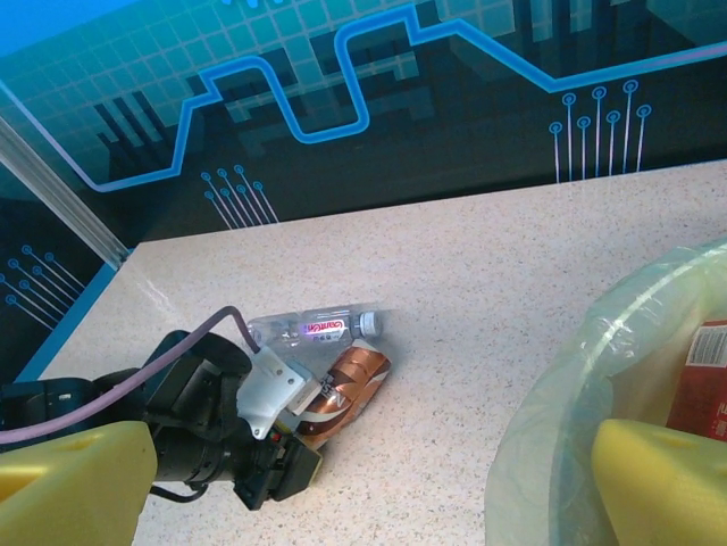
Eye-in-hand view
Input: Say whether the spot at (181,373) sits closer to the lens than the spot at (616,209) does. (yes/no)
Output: Yes
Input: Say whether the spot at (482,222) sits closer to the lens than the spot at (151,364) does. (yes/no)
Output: No
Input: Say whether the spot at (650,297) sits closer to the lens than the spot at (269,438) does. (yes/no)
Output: Yes
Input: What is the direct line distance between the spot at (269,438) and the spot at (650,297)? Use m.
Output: Around 0.342 m
